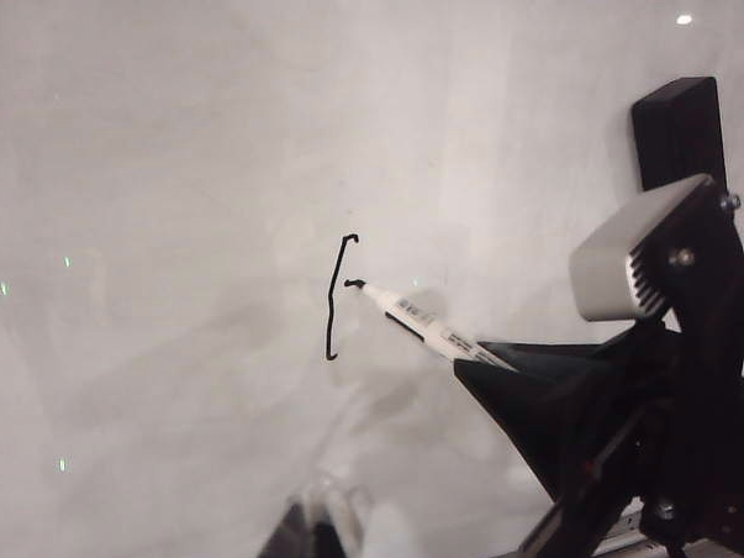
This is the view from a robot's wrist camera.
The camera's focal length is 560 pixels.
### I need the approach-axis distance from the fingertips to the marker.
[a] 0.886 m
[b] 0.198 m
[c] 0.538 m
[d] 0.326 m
b

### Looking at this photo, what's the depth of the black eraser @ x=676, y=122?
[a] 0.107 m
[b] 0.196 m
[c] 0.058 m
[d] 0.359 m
d

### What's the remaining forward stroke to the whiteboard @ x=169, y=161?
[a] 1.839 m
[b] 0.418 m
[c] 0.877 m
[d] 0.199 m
d

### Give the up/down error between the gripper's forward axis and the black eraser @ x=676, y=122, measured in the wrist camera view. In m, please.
0.003 m up

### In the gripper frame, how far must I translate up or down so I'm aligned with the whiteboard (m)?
0.007 m up

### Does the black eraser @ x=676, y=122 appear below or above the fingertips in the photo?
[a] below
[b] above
b

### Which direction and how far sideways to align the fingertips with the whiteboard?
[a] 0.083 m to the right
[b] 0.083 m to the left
b

